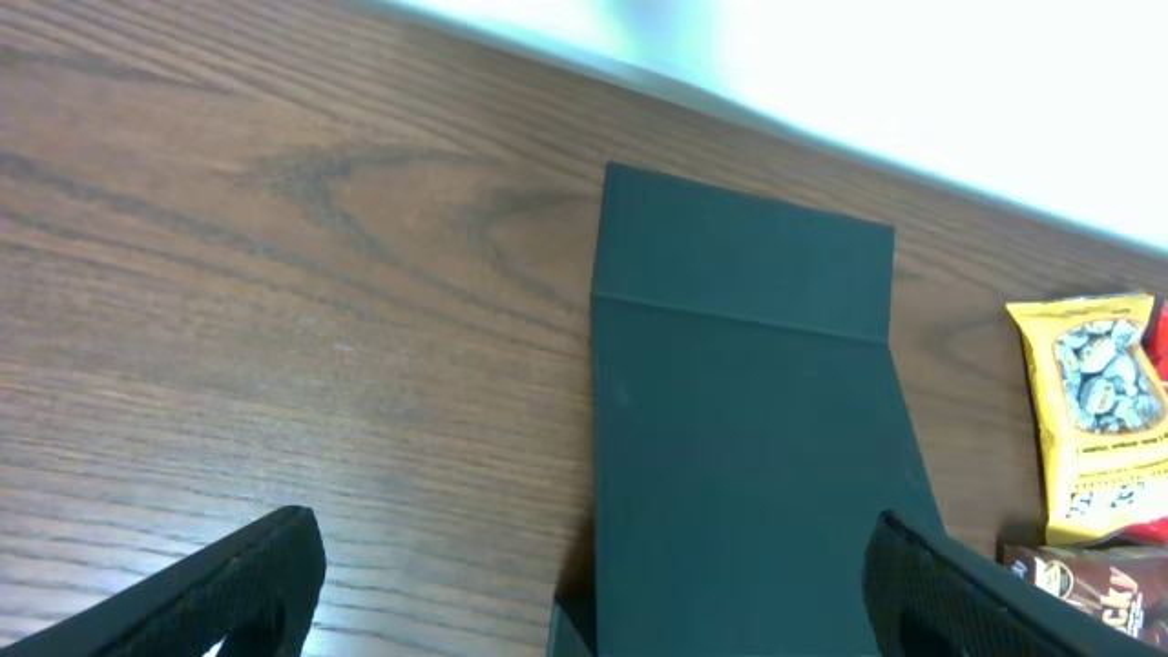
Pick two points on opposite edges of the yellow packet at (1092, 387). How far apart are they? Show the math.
Physical size ~ 16.0 cm
Edge pixels: (1079, 297), (1113, 532)
Apparent size = sqrt((1113 - 1079)**2 + (532 - 297)**2) = 237 px
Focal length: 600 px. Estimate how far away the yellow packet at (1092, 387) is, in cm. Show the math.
Distance from the camera = focal length * physical size / apparent size = 600 * 16.0 / 237 = 40.5 cm
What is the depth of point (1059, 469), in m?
0.390
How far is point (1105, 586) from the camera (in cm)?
38.0
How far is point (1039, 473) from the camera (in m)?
0.413
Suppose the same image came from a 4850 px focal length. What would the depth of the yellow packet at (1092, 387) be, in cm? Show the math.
Distance from the camera = focal length * physical size / apparent size = 4850 * 16.0 / 237 = 327.4 cm
